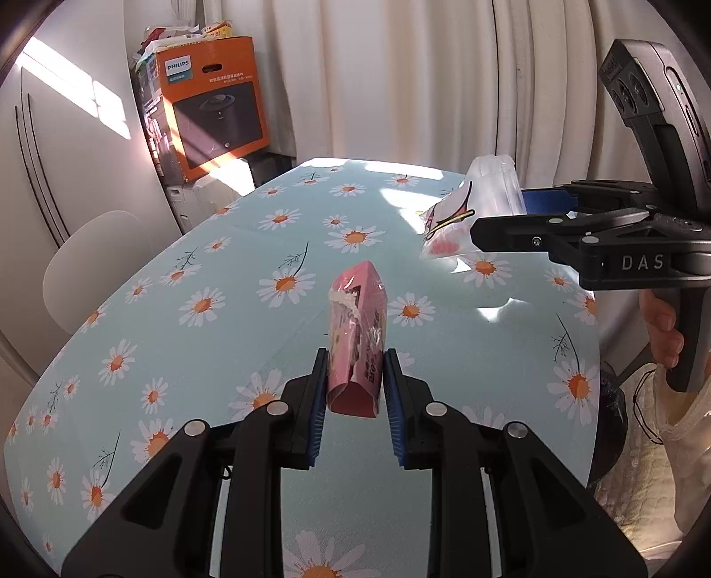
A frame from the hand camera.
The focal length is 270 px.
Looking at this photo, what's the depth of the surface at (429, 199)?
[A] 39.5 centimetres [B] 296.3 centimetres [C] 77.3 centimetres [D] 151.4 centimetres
[A]
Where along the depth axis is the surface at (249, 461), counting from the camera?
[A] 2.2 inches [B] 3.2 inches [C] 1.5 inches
[A]
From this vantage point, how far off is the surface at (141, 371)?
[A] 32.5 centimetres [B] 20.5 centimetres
[B]
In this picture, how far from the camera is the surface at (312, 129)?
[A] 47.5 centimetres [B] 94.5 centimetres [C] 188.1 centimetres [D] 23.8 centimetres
[B]
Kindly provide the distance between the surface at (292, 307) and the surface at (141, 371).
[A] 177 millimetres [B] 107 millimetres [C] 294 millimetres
[A]
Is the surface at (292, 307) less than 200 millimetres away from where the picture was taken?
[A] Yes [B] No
[B]
